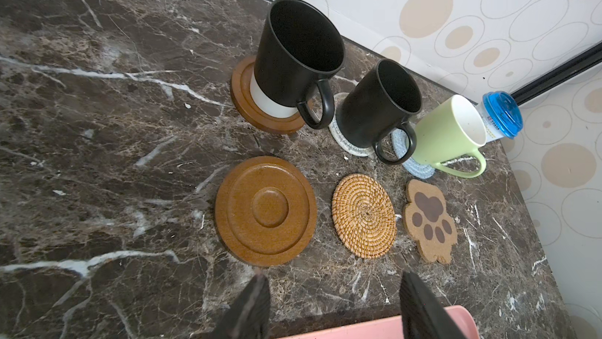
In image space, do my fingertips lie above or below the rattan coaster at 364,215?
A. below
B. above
A. below
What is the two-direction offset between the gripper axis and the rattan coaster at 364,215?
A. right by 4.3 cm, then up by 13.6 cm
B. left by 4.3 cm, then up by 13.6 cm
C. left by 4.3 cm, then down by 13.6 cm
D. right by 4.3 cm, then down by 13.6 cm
D. right by 4.3 cm, then down by 13.6 cm
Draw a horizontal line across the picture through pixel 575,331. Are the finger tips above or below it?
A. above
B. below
A. above
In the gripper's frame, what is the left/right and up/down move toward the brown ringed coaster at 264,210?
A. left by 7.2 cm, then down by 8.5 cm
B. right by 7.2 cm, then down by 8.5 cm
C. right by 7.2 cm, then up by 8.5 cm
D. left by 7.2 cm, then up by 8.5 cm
A. left by 7.2 cm, then down by 8.5 cm
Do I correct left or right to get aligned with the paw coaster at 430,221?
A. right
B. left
A. right
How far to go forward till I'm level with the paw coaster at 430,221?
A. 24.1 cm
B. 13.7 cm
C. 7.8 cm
A. 24.1 cm
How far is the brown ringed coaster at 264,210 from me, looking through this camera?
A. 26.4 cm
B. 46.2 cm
A. 26.4 cm
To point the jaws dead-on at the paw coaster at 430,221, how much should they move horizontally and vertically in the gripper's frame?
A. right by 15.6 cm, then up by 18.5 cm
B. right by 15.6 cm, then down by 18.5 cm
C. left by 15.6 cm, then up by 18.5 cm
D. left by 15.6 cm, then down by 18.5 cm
B. right by 15.6 cm, then down by 18.5 cm
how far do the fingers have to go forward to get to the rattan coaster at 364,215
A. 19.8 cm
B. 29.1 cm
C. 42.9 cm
A. 19.8 cm
